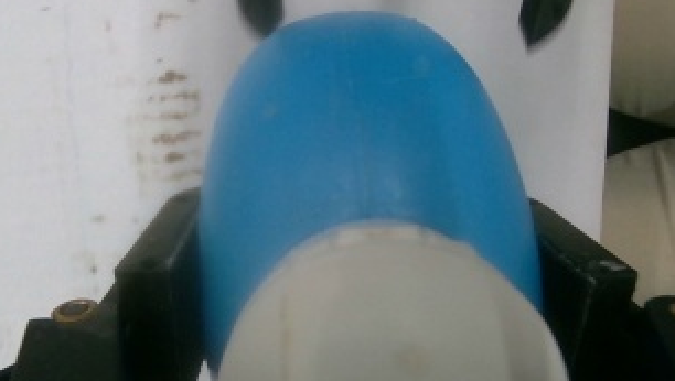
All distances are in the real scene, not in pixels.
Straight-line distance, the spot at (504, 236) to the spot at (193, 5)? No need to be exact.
Approximately 24 cm
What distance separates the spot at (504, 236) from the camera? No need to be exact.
Approximately 8 cm
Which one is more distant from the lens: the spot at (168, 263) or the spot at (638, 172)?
The spot at (638, 172)
